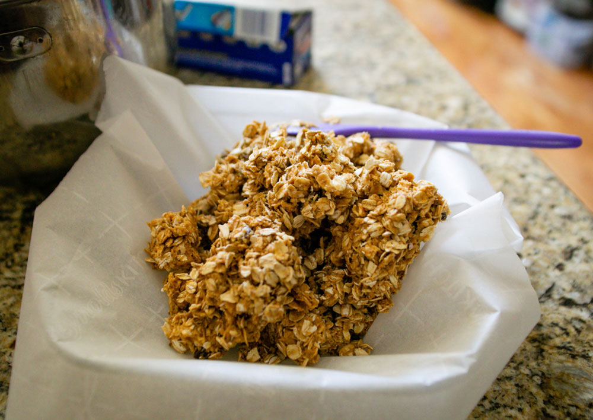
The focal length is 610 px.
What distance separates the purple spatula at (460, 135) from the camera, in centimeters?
40 centimeters
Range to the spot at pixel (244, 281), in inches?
12 inches
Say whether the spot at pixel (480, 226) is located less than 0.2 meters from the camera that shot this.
No
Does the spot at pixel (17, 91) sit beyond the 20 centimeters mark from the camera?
Yes
